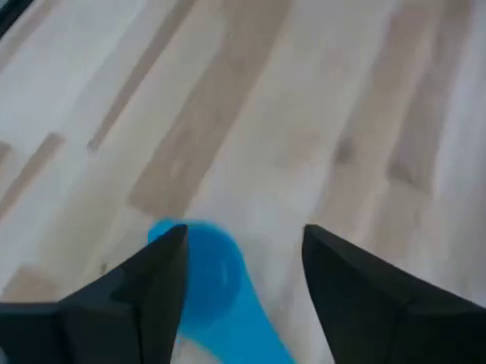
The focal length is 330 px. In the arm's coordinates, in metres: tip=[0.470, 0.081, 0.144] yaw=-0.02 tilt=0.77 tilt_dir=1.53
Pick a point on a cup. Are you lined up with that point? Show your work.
Cup: at (208, 273)
Spot straight below the gripper: (228, 282)
Error right in the image ≈ -0.014 m
Error up in the image ≈ 0.006 m
Image right, in the arm's axes = (cos(yaw), sin(yaw)) = (cos(-0.02), sin(-0.02)) = (1.000, -0.020)
Image up, in the arm's axes = (-sin(yaw), cos(yaw)) = (0.020, 1.000)
Move = error right * image right + error up * image up = -0.014 * (1.000, -0.020) + 0.006 * (0.020, 1.000) = (-0.014, 0.006) m
Goal = tip + move = (0.470, 0.081) + (-0.014, 0.006) = (0.456, 0.087) m
Length of the move = sqrt((-0.014)^2 + 0.006^2) = 0.015 m
Lined up (within 0.02 m)? 0.015 < 0.02, so yes
